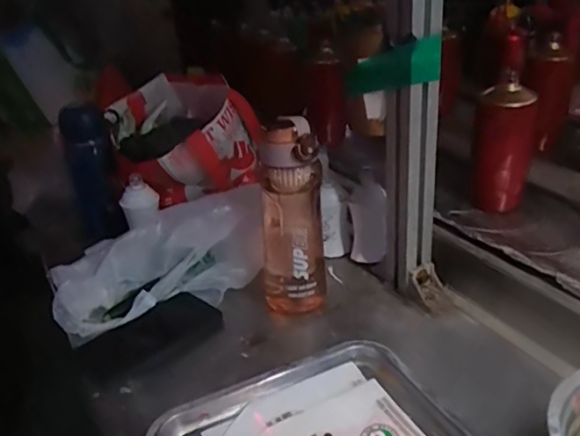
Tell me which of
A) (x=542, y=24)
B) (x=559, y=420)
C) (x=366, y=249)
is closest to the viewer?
(x=559, y=420)

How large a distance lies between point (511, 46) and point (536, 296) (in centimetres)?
100.9

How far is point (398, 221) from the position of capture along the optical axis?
66.2 centimetres

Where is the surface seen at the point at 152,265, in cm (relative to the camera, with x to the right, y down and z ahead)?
(-18.0, 6.3, 70.9)

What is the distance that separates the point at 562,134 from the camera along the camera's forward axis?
109.1 centimetres

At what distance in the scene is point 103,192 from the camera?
104.3 centimetres

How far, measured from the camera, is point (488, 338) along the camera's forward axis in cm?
61.0

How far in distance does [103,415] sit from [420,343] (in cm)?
34.2

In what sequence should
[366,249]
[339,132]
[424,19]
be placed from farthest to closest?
[339,132] > [366,249] > [424,19]

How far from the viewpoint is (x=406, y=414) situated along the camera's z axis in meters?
0.506

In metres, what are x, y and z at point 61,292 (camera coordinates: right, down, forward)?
(-0.286, 0.093, 0.679)

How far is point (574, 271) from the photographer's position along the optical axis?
677 millimetres

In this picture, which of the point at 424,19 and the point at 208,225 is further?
the point at 208,225

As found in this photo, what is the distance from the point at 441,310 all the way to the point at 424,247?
8.0 centimetres

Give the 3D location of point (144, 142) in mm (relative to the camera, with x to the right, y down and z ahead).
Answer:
(-241, -125, 899)

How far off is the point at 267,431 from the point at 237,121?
50.8 centimetres

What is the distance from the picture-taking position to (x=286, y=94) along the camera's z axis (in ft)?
5.348

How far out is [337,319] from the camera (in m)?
0.651

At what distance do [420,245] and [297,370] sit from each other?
22.6 centimetres

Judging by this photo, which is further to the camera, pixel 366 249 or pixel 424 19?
pixel 366 249

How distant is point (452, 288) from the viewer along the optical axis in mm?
768

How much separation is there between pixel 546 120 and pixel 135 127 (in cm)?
76.4

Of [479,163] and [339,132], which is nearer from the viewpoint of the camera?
[479,163]
